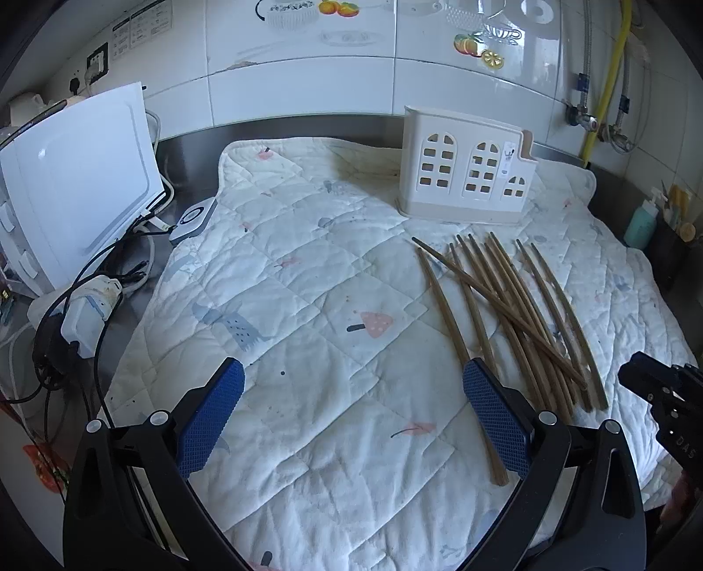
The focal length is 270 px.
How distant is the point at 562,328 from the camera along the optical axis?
0.676ft

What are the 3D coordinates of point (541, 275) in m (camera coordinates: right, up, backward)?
(0.223, 0.010, -0.267)

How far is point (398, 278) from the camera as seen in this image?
0.846 feet

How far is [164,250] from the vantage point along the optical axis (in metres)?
0.29

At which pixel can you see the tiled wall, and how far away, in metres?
(307, 88), 0.366 metres

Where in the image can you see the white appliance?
(79,185)

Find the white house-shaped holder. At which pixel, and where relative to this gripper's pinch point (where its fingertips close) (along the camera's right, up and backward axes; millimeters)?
[465, 175], offset (140, 170, -169)

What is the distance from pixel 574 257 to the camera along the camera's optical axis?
11.77 inches

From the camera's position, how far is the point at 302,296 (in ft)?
0.78

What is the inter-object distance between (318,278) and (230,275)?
0.09 metres

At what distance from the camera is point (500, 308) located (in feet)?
0.75

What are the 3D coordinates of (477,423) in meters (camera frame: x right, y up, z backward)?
(0.085, -0.096, -0.154)

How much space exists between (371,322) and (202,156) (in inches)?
18.19

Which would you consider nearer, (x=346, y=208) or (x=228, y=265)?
(x=228, y=265)

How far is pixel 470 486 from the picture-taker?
0.12 meters

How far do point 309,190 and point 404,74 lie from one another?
0.26 meters

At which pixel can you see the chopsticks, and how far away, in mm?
[505, 307], 225 mm

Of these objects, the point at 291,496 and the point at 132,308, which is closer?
the point at 291,496

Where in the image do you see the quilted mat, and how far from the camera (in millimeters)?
[307,272], 261 millimeters

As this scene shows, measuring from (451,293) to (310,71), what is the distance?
0.41 m

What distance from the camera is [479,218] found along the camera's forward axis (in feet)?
1.12
